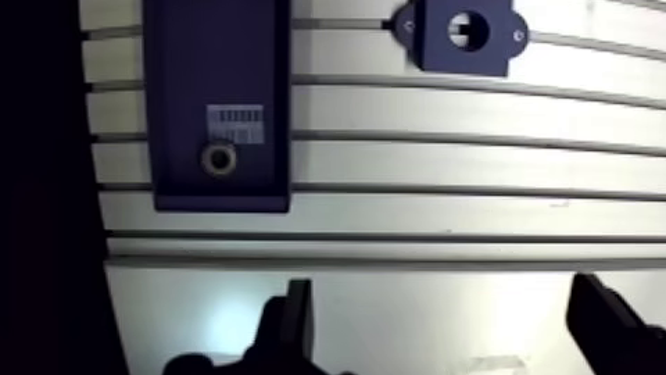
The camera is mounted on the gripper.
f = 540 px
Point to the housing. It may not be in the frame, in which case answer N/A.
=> [498, 34]
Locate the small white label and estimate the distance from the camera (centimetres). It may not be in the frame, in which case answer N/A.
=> [237, 118], 45.6 centimetres
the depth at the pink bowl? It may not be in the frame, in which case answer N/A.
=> N/A
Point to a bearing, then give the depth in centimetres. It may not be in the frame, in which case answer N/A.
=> [221, 157], 46.8 centimetres
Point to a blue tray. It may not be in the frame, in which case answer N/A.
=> [215, 46]
